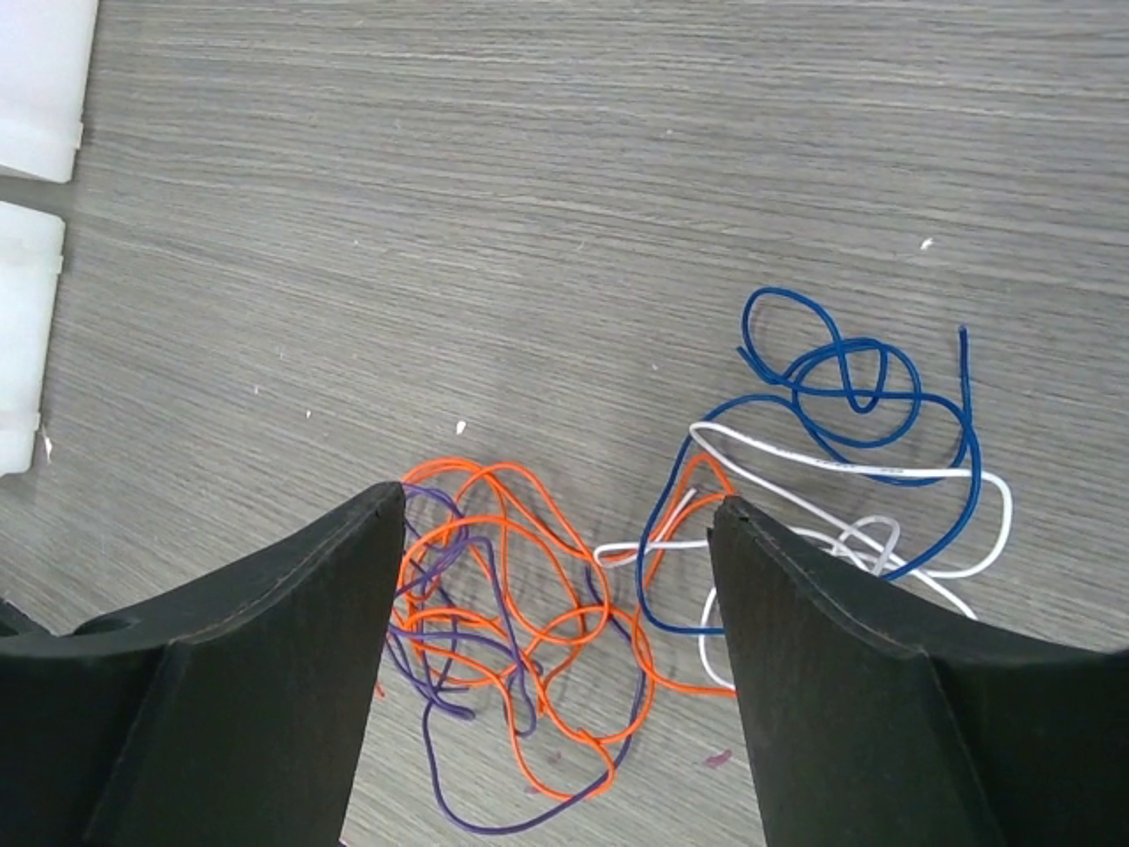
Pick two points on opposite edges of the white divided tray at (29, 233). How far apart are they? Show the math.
Physical span: about 13.4 cm
Opposite edges: (32, 212), (32, 454)
Span in the image = 454 - 212 = 242 px
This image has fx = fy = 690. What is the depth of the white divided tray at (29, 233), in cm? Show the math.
Depth = focal length * physical span / span in the image = 690 * 13.4 / 242 = 38.2 cm
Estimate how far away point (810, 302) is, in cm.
21.5
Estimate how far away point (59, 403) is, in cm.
38.4
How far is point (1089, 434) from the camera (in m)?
0.19
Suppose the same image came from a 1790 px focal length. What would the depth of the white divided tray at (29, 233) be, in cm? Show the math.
Depth = focal length * physical span / span in the image = 1790 * 13.4 / 242 = 99.1 cm
